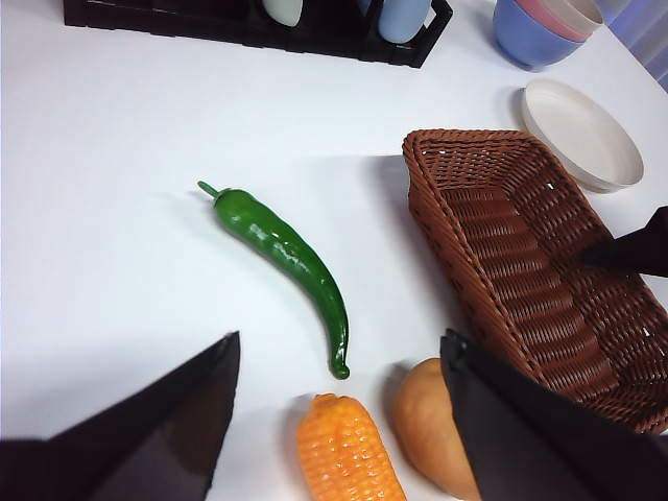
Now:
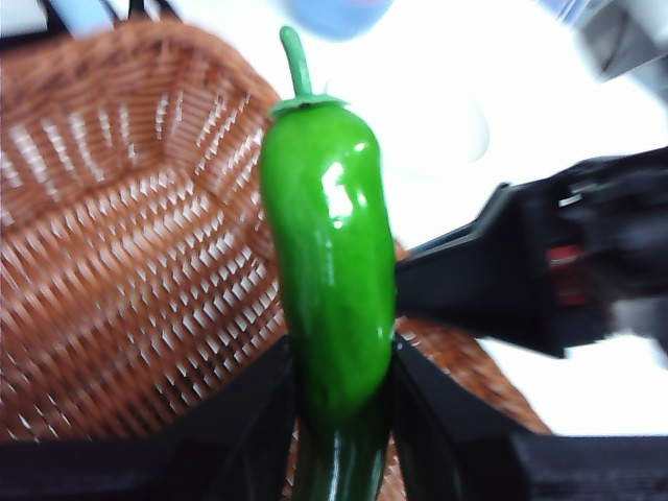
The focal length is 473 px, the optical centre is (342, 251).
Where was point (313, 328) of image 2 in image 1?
moved
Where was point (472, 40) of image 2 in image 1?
[619, 98]
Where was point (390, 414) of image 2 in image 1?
on the gripper
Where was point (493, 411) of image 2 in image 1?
on the gripper
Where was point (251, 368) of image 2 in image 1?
on the gripper
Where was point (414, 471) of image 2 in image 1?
on the gripper
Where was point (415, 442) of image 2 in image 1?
on the gripper
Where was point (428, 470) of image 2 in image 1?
on the gripper
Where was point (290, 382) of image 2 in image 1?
on the gripper
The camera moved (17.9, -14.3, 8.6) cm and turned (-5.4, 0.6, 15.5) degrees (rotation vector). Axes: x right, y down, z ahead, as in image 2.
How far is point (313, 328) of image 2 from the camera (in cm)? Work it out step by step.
Same point in image 1: it moved, so can't triangulate
Depth by eye ≈ 10.4 cm
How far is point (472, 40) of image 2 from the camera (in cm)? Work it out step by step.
Same point in image 1: (619, 98)
Lens distortion: small
With the camera's turn undone = (619, 98) rotated by (5.4, -0.6, -15.5) degrees = (565, -23)
Shift in x = 565 − 472 = 93 px
Pixels from centre = 565 − 342 = 223 px
Depth = (focal length × move right − pixels from centre × move ahead) ÷ shift = (473 × 17.9 − 223 × 8.6) ÷ 93 = (8466.7 − 1917.8) ÷ 93 = 6548.9 ÷ 93 = 70.4 cm
